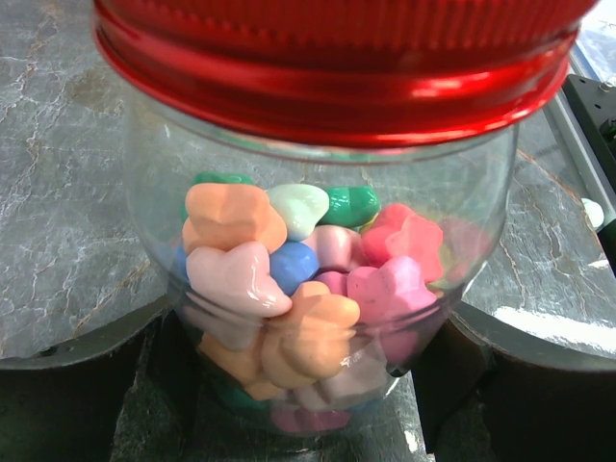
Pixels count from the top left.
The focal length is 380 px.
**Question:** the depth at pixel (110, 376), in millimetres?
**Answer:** 71

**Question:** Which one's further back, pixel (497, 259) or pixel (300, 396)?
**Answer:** pixel (497, 259)

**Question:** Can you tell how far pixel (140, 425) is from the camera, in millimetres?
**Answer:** 83

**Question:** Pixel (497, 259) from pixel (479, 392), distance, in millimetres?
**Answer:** 137

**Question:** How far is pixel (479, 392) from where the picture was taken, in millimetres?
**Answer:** 80

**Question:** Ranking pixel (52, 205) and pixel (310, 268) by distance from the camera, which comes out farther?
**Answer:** pixel (52, 205)

